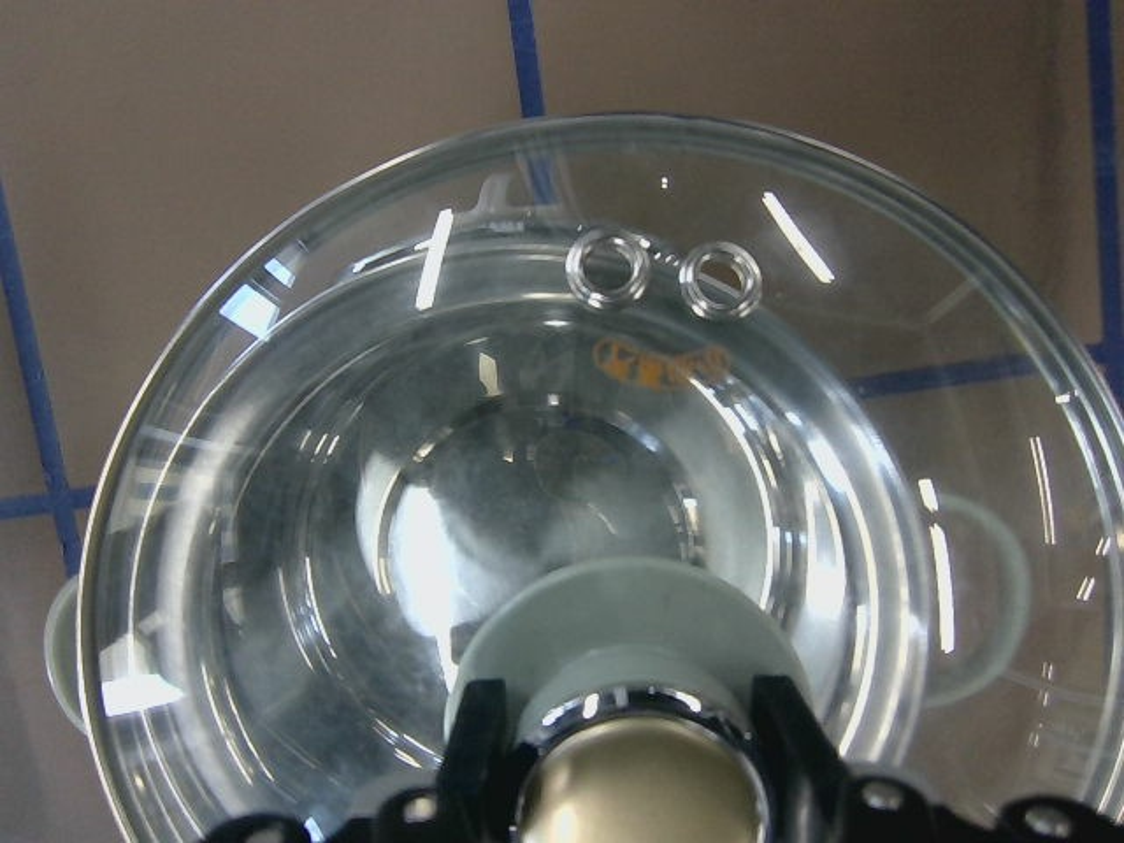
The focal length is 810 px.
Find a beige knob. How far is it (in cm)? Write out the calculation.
Location: (654, 780)
Edge pixels: (531, 778), (752, 778)
Span in pixels = 752 - 531 = 221 px
Physical span ~ 3.6 cm
Depth = focal length * physical span / span in pixels = 810 * 3.6 / 221 = 13.2 cm
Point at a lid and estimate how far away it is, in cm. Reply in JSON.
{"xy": [552, 343], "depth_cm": 25.2}
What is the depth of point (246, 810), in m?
0.207
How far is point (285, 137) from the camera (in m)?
0.349
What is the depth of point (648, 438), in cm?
28.2
